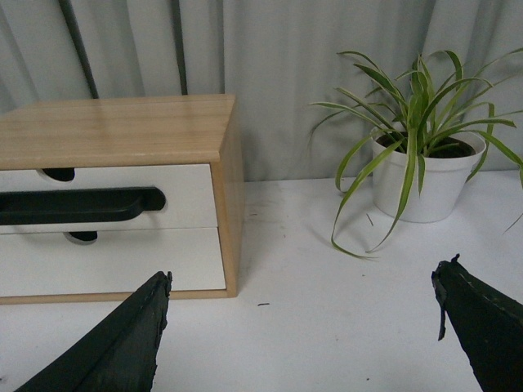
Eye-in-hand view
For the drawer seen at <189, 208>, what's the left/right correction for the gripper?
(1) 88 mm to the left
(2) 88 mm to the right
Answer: (1)
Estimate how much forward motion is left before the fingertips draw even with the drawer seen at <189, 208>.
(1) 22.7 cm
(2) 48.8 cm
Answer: (1)
